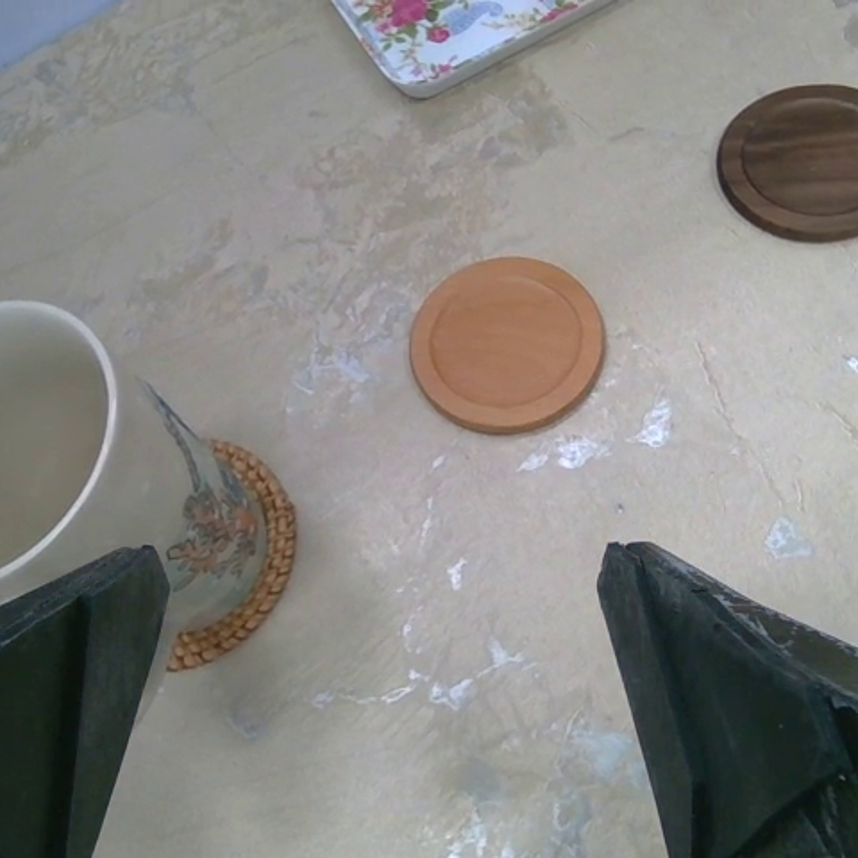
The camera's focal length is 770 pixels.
### How far does the hand need to go straight ahead to be even with the floral tray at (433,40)?
A. 141.8 centimetres
B. 271.8 centimetres
C. 38.6 centimetres
D. 74.0 centimetres
C

### How far does the hand need to go straight ahead to be even with the woven coaster at (201,644)?
A. 69.6 centimetres
B. 33.3 centimetres
C. 15.9 centimetres
D. 7.6 centimetres
D

### How far do the fingertips need to slide left or right to match up with the woven coaster at (201,644)?
A. left 9.0 centimetres
B. right 9.0 centimetres
A

### Compared with the jaws, is the floral tray on the left or the right?
A. right
B. left
A

